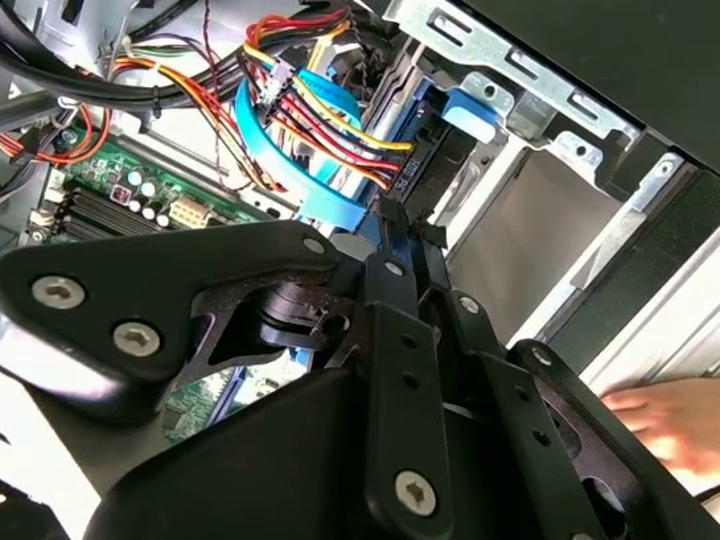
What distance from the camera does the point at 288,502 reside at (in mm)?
63

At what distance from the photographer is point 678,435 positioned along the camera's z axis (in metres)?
0.379

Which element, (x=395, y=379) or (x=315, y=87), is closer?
(x=395, y=379)

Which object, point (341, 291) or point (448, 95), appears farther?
point (448, 95)

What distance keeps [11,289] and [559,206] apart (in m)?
0.226

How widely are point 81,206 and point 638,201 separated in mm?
310

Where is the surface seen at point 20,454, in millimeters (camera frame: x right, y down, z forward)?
(-47, 26, 72)

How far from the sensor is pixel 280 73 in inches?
5.95

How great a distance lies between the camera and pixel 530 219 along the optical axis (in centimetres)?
27.0

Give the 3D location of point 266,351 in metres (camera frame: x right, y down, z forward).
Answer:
(-0.021, 0.018, 0.117)

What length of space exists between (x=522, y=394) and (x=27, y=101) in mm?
277

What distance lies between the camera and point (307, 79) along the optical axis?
0.629 feet

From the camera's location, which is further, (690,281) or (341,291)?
(690,281)

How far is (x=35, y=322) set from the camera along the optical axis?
0.065m

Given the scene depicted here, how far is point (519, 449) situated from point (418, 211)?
0.380 ft

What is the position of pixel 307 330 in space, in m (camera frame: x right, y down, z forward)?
(-0.012, 0.013, 0.115)

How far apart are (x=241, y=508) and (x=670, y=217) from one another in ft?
0.515

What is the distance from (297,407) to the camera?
0.256 ft

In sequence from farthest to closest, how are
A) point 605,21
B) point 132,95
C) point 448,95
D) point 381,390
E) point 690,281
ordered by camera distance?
point 690,281
point 132,95
point 448,95
point 605,21
point 381,390

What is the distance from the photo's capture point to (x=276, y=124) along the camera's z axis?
162mm

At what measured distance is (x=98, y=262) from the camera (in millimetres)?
79

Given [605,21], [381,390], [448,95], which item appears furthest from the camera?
[448,95]

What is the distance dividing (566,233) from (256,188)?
193mm
